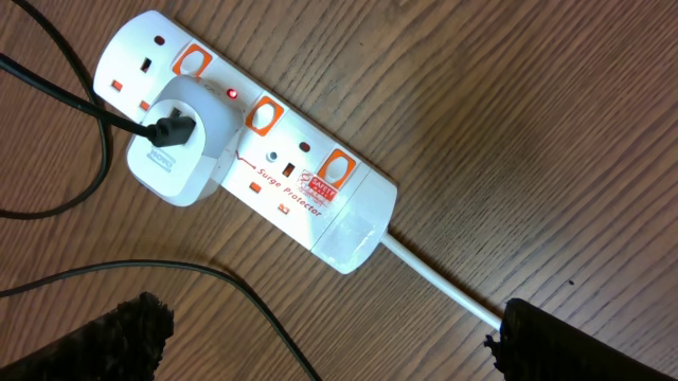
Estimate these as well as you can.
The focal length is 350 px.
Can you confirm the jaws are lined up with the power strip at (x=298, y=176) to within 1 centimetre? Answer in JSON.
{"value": false}

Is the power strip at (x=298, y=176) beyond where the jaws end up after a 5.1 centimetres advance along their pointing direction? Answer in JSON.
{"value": true}

